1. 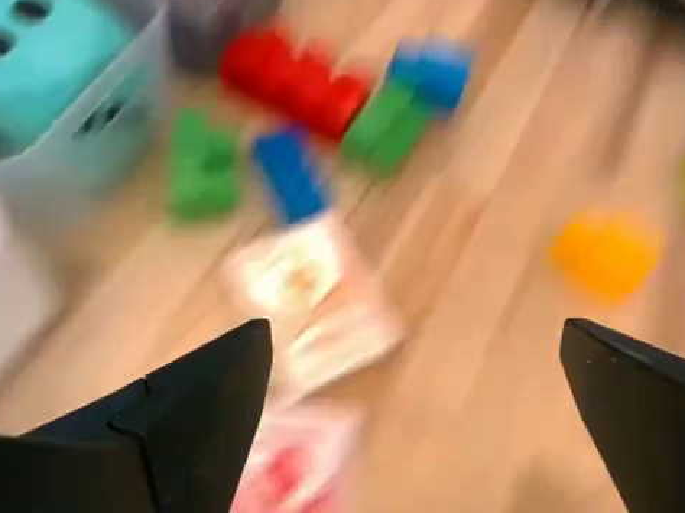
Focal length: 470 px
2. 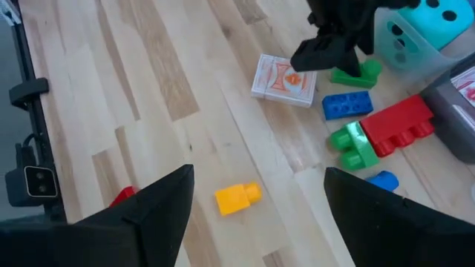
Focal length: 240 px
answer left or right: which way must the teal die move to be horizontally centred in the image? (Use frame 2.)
left

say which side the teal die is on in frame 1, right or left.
left

